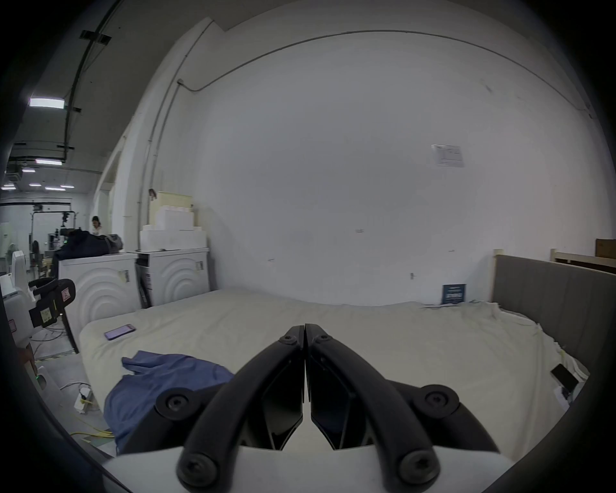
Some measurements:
the depth at the point at <469, 240> in cm? Roughly is fine.
88 cm
the depth at the point at <367, 261> in cm? Roughly is fine.
111 cm
the depth at the point at <360, 328> in cm? Roughly is fine.
75 cm
the depth at the point at <210, 352> in cm? Roughly is fine.
52 cm
